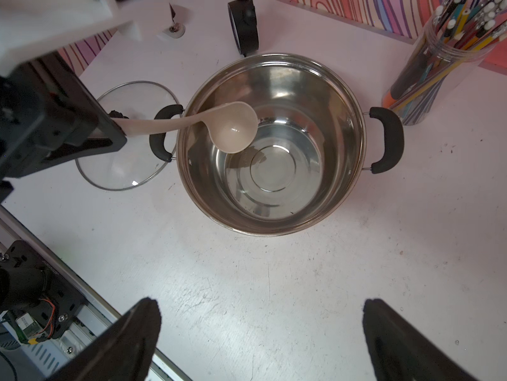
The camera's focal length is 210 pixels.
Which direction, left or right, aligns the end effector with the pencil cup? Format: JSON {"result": "right"}
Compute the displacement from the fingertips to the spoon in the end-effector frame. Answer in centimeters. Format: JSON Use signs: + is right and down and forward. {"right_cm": -6.5, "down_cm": -2.2, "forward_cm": 32.0}
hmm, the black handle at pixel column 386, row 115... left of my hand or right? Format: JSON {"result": "right"}
